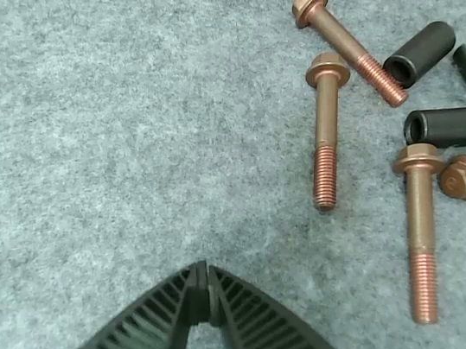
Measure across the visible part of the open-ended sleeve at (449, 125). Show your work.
Real size ≈ 1.6 cm
Edge pixels: (449, 109), (451, 146)
Apparent size = sqrt((451 - 449)^2 + (146 - 109)^2) = 37 px
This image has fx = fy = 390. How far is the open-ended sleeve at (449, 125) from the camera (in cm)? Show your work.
Distance from the camera = focal length * real size / apparent size = 390 * 1.6 / 37 = 16.9 cm
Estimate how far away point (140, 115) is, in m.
0.185
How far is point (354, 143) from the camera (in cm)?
18.5
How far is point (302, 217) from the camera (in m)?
0.171
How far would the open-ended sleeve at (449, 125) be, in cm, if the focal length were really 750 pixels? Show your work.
Distance from the camera = focal length * real size / apparent size = 750 * 1.6 / 37 = 32.4 cm
